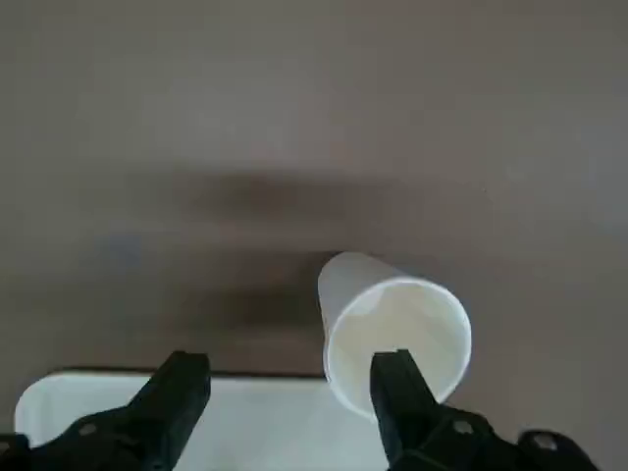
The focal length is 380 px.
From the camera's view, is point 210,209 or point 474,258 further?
point 474,258

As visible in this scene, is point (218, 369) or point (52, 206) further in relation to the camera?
point (218, 369)

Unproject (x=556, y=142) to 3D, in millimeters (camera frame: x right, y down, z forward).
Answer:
(188, -76, 295)

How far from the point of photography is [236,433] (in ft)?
0.990

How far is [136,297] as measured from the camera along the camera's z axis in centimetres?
27.1

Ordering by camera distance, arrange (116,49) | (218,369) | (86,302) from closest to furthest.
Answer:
1. (116,49)
2. (86,302)
3. (218,369)

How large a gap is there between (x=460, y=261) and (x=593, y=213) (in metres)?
0.121

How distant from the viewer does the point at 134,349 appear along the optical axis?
0.278 metres

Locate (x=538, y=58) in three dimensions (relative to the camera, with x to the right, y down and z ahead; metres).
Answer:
(0.164, -0.135, 0.279)

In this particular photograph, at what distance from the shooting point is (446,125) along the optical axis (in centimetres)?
28.0

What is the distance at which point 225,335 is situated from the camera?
11.26 inches

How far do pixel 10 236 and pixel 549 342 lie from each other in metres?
0.428

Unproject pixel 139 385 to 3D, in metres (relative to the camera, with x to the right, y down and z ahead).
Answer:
(-0.133, 0.109, 0.282)

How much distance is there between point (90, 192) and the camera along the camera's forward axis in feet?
0.829

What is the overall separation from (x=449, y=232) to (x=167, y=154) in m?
0.215

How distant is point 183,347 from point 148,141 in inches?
5.90

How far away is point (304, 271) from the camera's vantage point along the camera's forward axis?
0.286 m

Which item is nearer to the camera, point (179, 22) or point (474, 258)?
point (179, 22)

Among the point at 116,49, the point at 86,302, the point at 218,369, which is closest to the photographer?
the point at 116,49

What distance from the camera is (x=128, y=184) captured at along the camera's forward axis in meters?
0.255

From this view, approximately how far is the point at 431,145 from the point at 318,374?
19.8 cm

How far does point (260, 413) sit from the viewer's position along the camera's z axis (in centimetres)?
30.1

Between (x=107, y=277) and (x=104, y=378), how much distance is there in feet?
0.251
